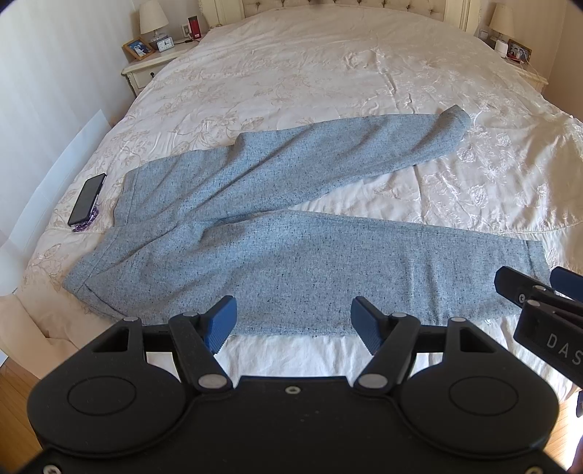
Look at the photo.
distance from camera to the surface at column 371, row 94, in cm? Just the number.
66.6
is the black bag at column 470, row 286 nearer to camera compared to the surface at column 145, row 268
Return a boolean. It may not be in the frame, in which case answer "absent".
absent
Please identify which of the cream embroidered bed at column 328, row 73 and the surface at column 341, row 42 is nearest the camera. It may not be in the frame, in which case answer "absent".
cream embroidered bed at column 328, row 73
